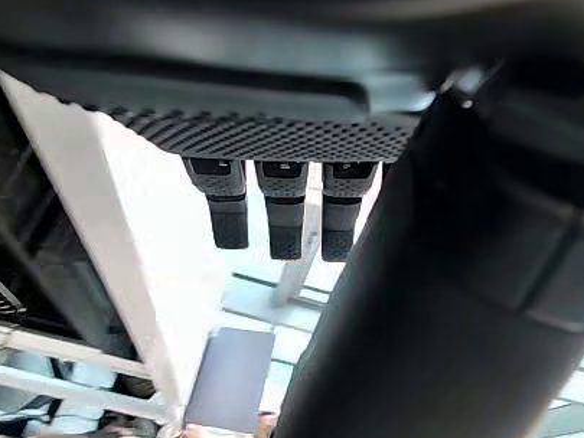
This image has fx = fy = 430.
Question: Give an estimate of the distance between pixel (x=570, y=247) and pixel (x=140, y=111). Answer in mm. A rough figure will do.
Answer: 57

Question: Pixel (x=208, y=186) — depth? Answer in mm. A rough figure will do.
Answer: 149

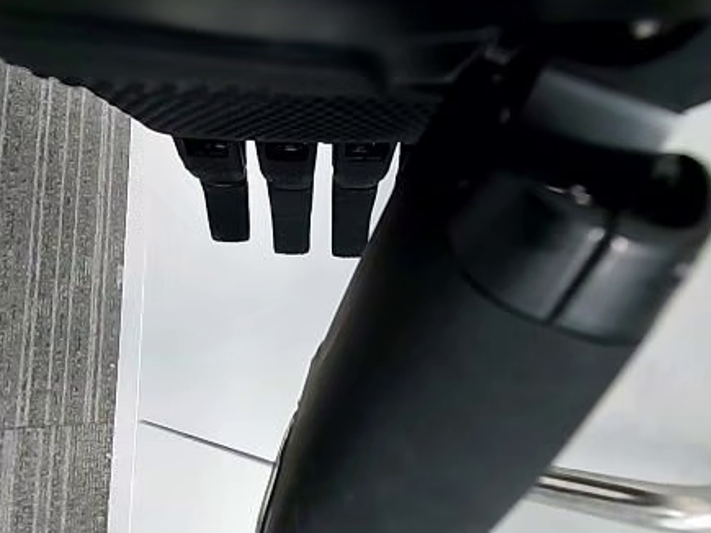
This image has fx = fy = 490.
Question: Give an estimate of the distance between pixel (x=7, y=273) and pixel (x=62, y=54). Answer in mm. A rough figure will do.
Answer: 597

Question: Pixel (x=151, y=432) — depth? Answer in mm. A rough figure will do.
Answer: 482

